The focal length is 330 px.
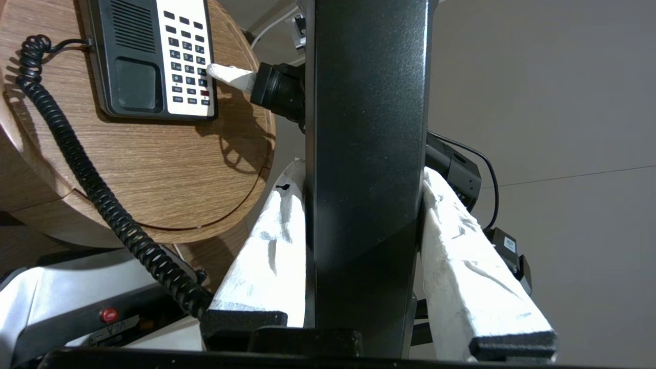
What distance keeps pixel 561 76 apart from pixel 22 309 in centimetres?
112.8

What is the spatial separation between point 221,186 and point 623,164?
79.9 cm

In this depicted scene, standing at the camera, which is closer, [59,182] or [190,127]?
[59,182]

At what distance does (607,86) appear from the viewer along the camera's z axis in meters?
0.693

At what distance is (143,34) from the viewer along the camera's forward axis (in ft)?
1.298

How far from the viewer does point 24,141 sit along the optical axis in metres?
0.319

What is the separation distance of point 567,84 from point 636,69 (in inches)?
4.45

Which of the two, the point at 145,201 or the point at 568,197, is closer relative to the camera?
the point at 145,201

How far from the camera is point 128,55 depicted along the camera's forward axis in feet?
1.253

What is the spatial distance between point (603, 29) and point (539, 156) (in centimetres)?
28.1

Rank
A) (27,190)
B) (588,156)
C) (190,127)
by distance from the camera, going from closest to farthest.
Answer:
1. (27,190)
2. (190,127)
3. (588,156)

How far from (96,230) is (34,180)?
0.257 feet

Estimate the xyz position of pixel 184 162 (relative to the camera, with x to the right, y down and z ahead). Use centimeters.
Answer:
(-21.8, -4.0, 49.3)

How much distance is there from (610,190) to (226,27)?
0.832 metres

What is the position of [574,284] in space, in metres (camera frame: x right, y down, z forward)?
(0.547, 0.215, 0.748)

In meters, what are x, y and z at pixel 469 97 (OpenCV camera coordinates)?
(0.345, -0.229, 0.833)

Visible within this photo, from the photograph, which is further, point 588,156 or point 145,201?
point 588,156

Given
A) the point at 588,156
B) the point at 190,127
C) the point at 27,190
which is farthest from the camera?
the point at 588,156

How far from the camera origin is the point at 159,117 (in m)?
0.416

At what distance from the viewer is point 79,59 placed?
375 millimetres

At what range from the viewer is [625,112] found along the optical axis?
2.233 feet

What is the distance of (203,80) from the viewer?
46.1 cm

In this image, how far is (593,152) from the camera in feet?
2.337
